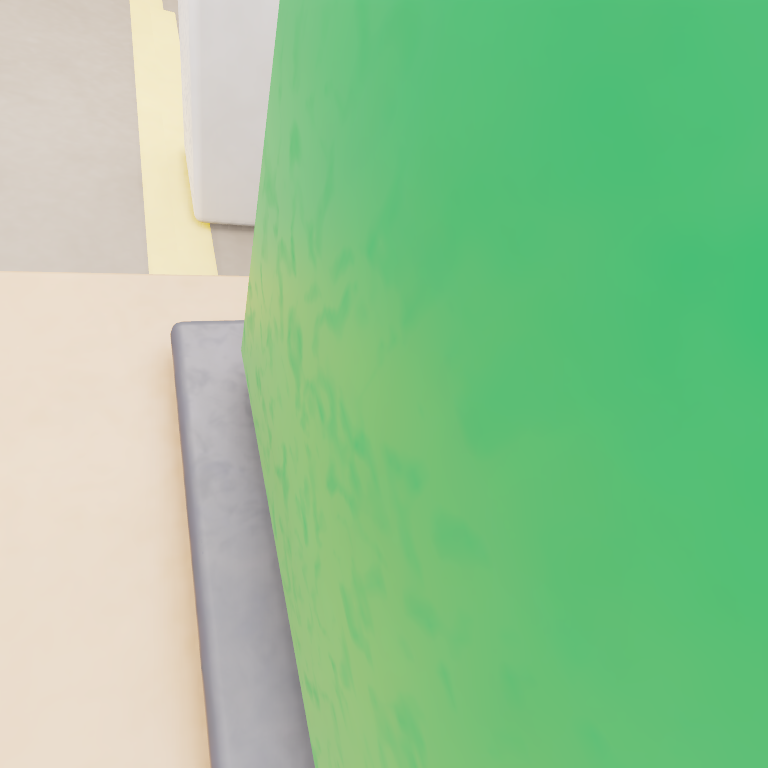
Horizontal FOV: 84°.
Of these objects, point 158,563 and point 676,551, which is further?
point 158,563

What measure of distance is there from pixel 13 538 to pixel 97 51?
104.62 inches

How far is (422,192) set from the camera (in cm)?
10.7

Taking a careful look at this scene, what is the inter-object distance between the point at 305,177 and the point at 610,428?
0.580ft

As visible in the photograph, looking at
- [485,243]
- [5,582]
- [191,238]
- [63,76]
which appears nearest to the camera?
[485,243]

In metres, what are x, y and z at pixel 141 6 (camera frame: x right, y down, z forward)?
(-1.377, -2.144, 2.407)

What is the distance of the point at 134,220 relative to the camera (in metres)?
1.615

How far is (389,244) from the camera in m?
0.126

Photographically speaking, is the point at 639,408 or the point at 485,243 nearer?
the point at 639,408

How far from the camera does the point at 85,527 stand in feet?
1.366

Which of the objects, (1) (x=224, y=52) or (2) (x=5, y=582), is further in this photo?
(1) (x=224, y=52)

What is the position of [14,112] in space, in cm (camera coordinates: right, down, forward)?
(-147.6, -108.4, 169.3)

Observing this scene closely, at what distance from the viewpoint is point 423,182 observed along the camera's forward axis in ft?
0.349

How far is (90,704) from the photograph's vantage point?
35.4 centimetres

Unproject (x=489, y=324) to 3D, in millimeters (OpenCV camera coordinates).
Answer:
(22, -12, 89)

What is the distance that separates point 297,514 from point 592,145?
0.252m

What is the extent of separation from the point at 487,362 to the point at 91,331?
578 mm

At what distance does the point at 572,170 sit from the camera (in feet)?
0.222

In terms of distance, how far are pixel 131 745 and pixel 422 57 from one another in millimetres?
501

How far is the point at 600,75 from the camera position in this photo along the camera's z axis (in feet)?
0.204

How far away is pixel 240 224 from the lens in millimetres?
1765

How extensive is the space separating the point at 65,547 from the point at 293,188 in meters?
0.409

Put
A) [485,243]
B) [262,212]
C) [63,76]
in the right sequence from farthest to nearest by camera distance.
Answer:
[63,76]
[262,212]
[485,243]
